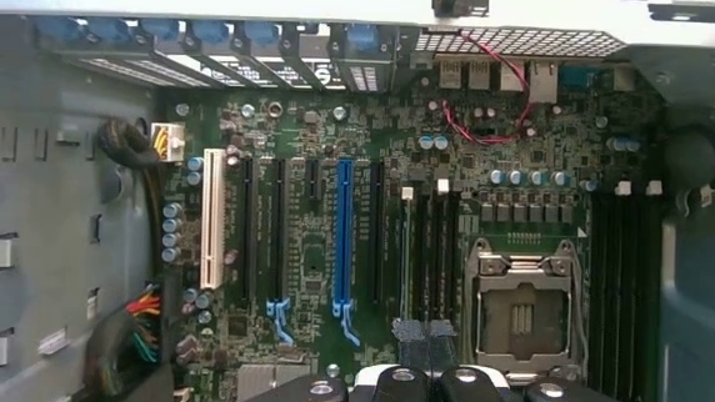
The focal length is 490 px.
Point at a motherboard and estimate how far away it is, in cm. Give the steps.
Position in the image: (331, 219)
Endpoints: (163, 257), (590, 224)
Span in pixels = sqrt((590 - 163)^2 + (257 - 224)^2) = 428 px
Actual span: about 27.6 cm
Distance = focal length * actual span / span in pixels = 490 * 27.6 / 428 = 31.6 cm
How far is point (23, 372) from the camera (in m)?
0.21
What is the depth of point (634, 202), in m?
0.32
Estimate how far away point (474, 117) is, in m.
0.32
